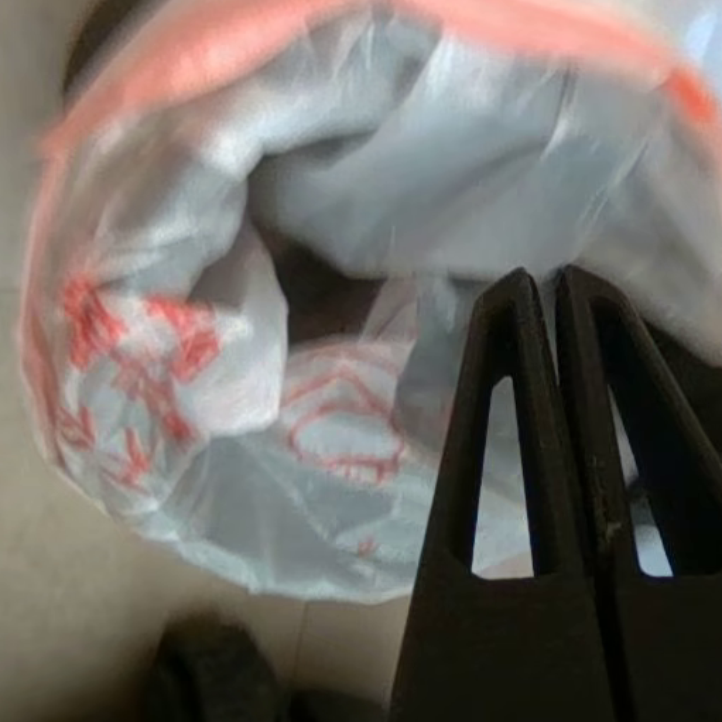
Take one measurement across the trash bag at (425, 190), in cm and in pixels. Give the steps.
Physical size ≈ 24.3 cm
Edges: (48, 458), (653, 29)
Size in the image = √((653 - 48)² + (458 - 29)²) = 742 px
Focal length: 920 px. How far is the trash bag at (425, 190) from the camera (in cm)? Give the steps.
Distance from the camera = focal length × physical size / size in the image = 920 × 24.3 / 742 = 30.1 cm
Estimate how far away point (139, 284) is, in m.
0.268
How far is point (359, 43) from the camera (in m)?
0.257
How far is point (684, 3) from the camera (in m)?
0.556
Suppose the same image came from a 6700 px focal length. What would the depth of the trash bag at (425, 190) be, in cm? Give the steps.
Distance from the camera = focal length × physical size / size in the image = 6700 × 24.3 / 742 = 219.4 cm
